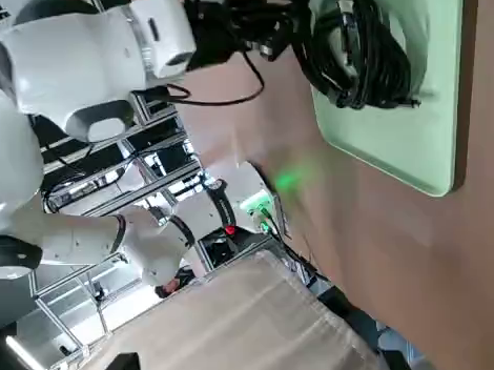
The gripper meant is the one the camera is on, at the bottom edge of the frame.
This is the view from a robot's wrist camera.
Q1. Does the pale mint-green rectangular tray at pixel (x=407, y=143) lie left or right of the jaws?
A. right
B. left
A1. A. right

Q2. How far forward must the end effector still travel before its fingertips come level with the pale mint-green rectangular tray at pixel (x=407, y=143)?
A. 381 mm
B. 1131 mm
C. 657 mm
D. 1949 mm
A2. A. 381 mm

